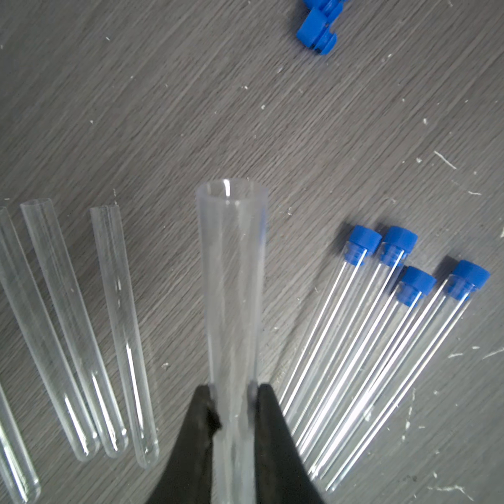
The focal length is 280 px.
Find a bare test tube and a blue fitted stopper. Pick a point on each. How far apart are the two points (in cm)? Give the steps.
Bare test tube: at (107, 224), depth ≈ 16.7 cm
Blue fitted stopper: at (418, 282), depth ≈ 16.2 cm
Offset in the image plane ≈ 18.4 cm
Depth offset = 16.7 - 16.2 = 0.5 cm
Total distance = √(offset in the image plane² + depth offset²) = √(18.4² + 0.5²) = 18.4 cm
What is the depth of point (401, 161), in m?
0.169
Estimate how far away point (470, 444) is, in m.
0.184
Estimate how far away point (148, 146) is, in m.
0.166
